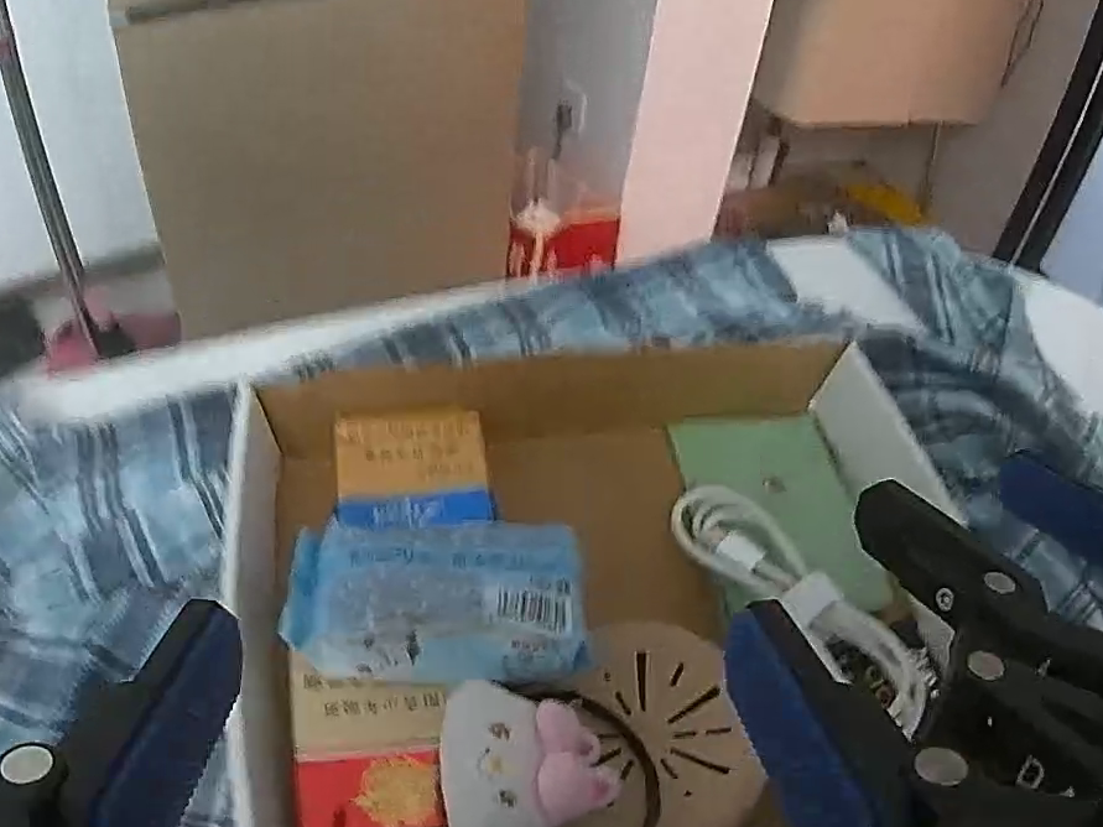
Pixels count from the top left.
Q1. Viewed in portrait after an anticlockwise quarter-turn, does the cardboard box at (245, 562) lie toward the top or bottom?
A1. Bottom.

Q2. In a NumPy image array indexed as img[row, col] with row 0 at the top, is the row index of the round tan disc larger than that of the blue tissue pack?
A2. Yes.

Q3. Suppose a gust pushed the round tan disc rightward in the camera's view. Would that bring it nearer to the blue tissue pack side to side?
A3. No.

Q4. If a gripper meant to grasp the leftmost of the round tan disc or the blue tissue pack in the image slipped onto the other one, which did it end up grasping?
A4. The round tan disc.

Q5. Which way should I slide the picture under the crop box to centre the cardboard box at (245, 562), left or right?
A5. Right.

